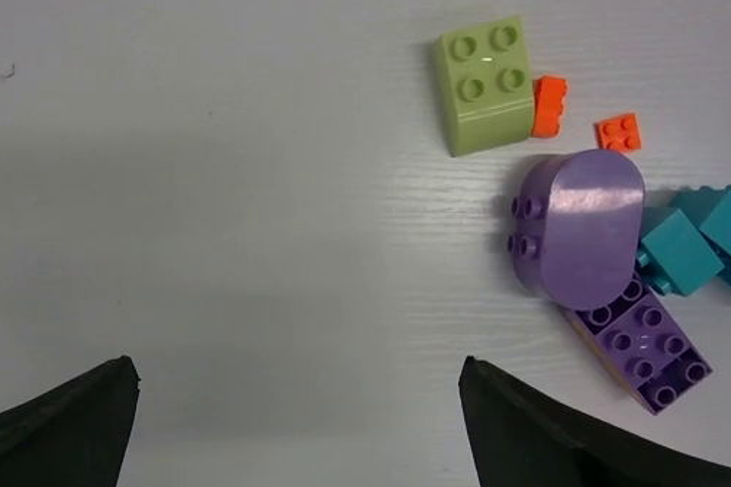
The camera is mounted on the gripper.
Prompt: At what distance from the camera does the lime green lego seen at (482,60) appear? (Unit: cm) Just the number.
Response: 22.1

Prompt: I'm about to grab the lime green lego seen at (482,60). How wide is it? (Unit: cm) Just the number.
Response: 3.5

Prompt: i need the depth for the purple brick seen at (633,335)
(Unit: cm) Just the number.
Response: 23.6

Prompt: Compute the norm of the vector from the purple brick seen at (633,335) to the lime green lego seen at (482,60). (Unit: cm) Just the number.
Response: 12.9

